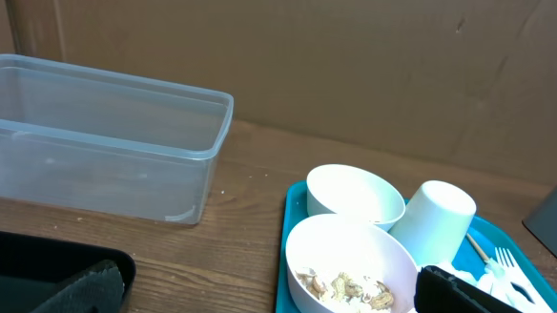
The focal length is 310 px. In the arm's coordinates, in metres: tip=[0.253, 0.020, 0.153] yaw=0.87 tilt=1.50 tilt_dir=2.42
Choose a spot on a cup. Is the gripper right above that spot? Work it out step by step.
Cup: pixel (431, 229)
Where the gripper would land: below the picture
Error right in the picture ≈ 0.194 m
Error up in the picture ≈ 0.179 m
Picture right, in the arm's axes = (cos(yaw), sin(yaw)) = (cos(0.87), sin(0.87)) = (0.645, 0.764)
Picture up, in the arm's axes = (-sin(yaw), cos(yaw)) = (-0.764, 0.645)
Move = error right × picture right + error up × picture up = 0.194 × (0.645, 0.764) + 0.179 × (-0.764, 0.645) = (-0.012, 0.264) m
Target = tip + move = (0.253, 0.020) + (-0.012, 0.264) = (0.241, 0.284) m
Distance to move = √((-0.012)² + 0.264²) = 0.264 m
Lined up (within 0.02 m)? 0.264 ≥ 0.02, so no
